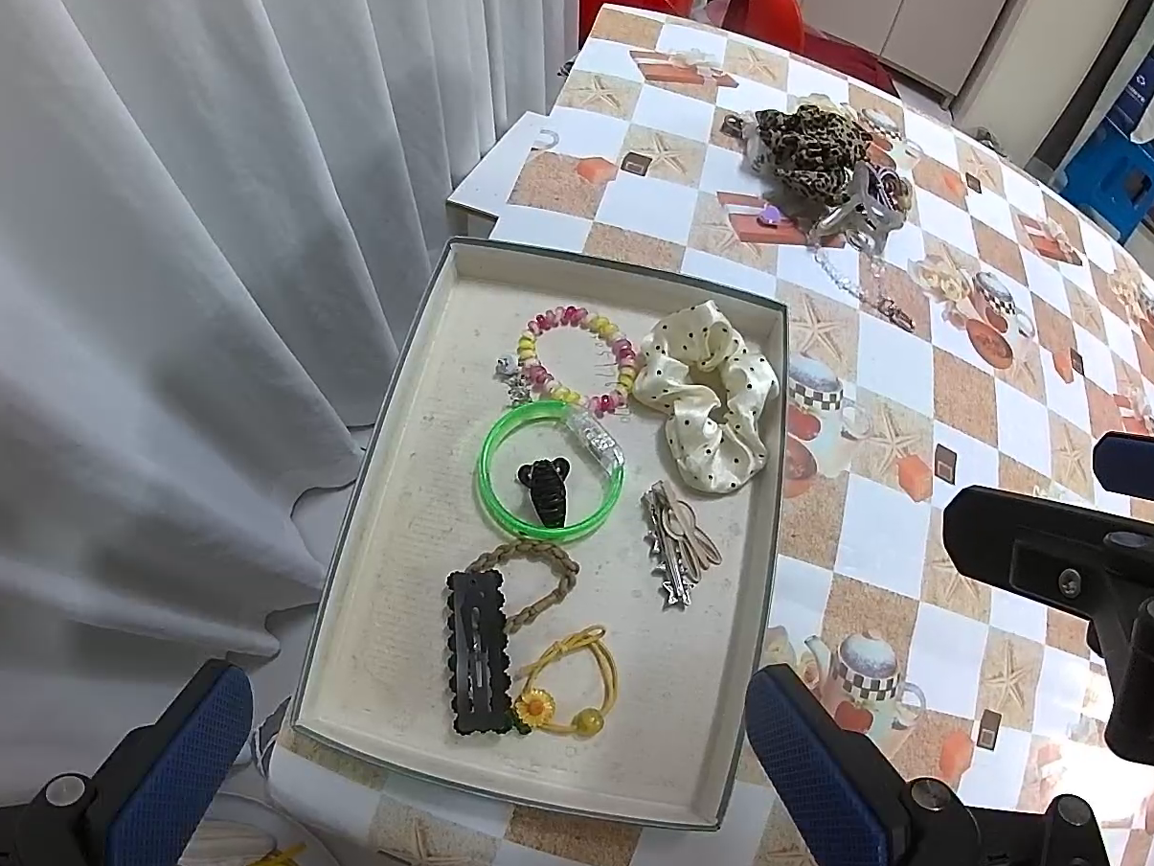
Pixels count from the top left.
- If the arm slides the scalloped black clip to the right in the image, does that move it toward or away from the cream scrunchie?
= toward
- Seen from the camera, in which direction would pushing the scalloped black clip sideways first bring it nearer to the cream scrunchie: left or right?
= right
